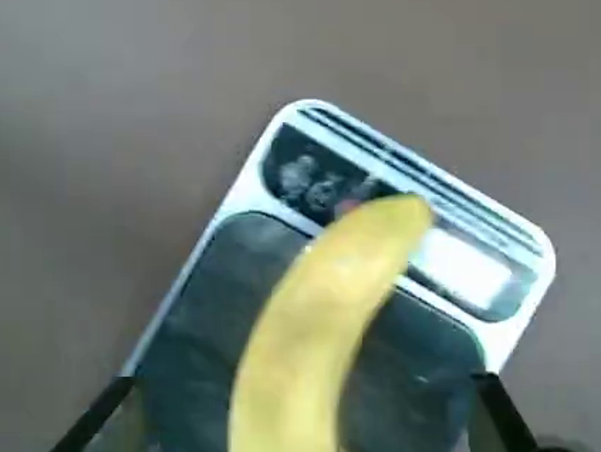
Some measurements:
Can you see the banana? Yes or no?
yes
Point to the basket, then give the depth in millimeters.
basket not found
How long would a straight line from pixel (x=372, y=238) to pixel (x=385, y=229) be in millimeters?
6
